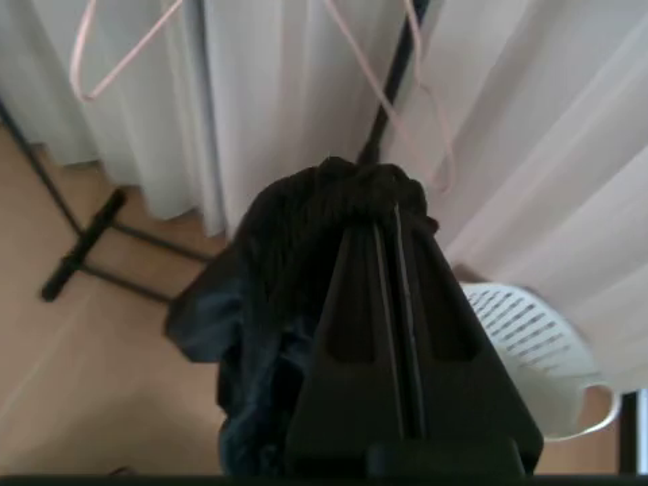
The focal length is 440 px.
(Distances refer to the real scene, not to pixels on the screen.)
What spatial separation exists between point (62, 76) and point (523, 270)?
1.281 metres

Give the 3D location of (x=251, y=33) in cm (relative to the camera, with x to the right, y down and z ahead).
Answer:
(-12.9, -37.8, 79.9)

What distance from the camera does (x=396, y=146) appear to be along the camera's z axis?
84.8 cm

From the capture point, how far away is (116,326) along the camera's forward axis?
1314 millimetres

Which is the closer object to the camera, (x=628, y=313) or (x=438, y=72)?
(x=438, y=72)

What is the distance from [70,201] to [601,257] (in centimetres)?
155.4

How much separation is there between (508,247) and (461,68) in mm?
494

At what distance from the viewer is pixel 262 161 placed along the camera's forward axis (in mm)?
1111

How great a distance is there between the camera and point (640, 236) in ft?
2.700

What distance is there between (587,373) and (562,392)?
0.324ft

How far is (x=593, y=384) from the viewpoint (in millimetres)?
1050

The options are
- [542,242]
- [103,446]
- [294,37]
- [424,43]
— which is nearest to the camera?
[424,43]

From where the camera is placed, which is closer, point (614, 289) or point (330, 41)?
point (330, 41)

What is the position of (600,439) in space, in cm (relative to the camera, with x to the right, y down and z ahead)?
(86.4, 61.6, 131.4)

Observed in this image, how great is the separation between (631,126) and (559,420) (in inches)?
30.29

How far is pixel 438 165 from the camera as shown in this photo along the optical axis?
3.145ft

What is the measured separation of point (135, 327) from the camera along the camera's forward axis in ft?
4.325

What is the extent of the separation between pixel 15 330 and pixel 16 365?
102 mm

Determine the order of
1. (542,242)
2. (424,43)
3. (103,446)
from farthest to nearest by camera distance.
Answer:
1. (103,446)
2. (542,242)
3. (424,43)

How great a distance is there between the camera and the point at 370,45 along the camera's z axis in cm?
75.5

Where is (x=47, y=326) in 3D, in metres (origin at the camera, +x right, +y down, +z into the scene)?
(-0.781, 0.236, 1.292)

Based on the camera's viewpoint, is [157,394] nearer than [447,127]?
No

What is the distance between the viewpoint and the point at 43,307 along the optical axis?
131.6cm
